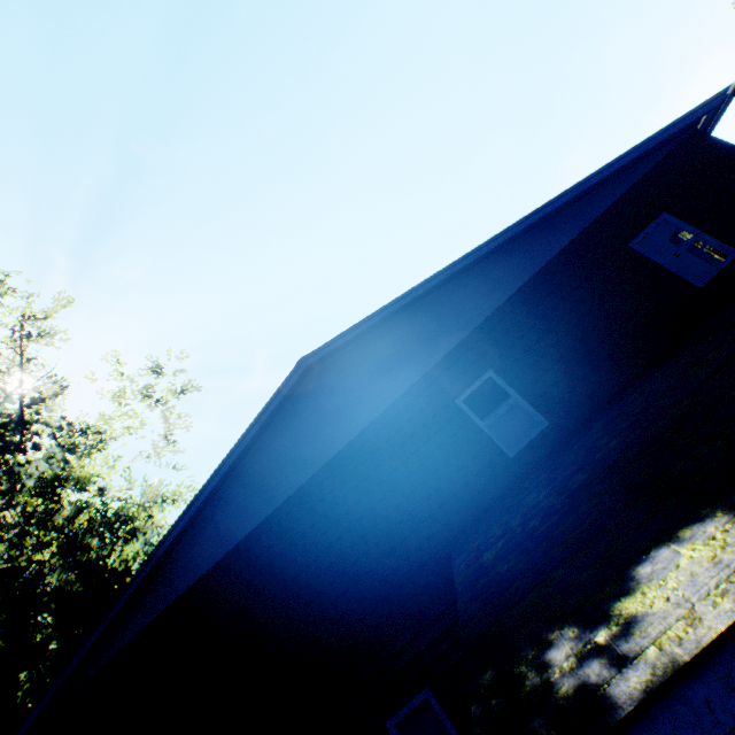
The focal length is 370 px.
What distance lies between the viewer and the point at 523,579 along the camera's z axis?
4.14 metres

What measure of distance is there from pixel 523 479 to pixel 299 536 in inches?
194

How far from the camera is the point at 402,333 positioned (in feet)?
29.2

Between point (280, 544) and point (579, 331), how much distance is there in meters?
7.98

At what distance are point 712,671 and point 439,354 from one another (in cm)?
670

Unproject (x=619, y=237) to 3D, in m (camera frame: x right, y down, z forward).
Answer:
(5.51, -2.85, 8.03)

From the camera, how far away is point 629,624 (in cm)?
257

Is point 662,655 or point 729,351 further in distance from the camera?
point 729,351

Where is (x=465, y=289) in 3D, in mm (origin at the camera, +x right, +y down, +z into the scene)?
(2340, -1847, 8758)

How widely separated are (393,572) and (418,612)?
82 cm

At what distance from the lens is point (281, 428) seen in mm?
9133

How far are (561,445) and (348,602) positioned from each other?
5298 mm

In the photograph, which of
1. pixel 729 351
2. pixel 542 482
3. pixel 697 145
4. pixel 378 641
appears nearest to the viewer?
pixel 729 351

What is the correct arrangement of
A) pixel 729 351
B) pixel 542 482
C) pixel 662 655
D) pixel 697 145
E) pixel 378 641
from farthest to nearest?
pixel 697 145
pixel 378 641
pixel 542 482
pixel 729 351
pixel 662 655

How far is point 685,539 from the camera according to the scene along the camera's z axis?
112 inches

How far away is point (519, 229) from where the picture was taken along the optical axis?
27.0 feet

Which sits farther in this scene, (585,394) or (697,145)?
(697,145)

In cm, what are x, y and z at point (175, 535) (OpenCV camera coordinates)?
(-447, 391, 855)

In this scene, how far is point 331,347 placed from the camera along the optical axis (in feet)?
28.9

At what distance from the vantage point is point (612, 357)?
24.1ft

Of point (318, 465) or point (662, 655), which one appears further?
point (318, 465)

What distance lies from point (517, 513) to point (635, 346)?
423 centimetres

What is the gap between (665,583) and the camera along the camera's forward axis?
8.62ft
